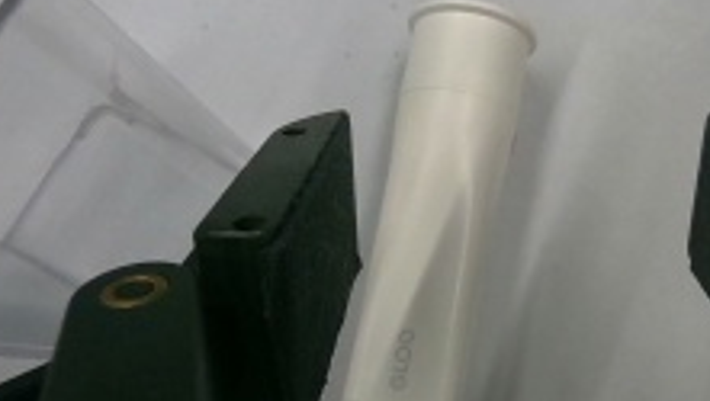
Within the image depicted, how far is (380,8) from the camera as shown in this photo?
0.17 metres

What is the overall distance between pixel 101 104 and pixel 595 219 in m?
0.12

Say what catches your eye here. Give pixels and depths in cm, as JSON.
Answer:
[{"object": "white tube", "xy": [432, 248], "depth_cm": 12.6}]

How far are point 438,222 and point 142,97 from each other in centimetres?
8.1

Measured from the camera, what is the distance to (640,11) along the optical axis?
149 mm

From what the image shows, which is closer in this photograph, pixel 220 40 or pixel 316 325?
pixel 316 325

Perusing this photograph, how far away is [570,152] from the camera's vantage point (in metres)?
0.14

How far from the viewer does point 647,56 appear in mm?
146

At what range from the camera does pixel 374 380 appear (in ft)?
0.40

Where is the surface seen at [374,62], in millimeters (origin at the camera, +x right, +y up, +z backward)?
(5, 32, -164)

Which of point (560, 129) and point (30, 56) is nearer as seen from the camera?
point (30, 56)

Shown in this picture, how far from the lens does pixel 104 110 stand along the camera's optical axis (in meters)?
0.18

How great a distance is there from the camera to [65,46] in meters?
0.09

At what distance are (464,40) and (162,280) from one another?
0.08 m

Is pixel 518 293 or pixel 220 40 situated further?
pixel 220 40

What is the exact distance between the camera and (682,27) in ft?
0.48

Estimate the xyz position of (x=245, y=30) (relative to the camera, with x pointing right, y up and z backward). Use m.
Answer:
(-0.025, 0.041, -0.175)

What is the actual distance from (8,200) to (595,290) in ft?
0.44
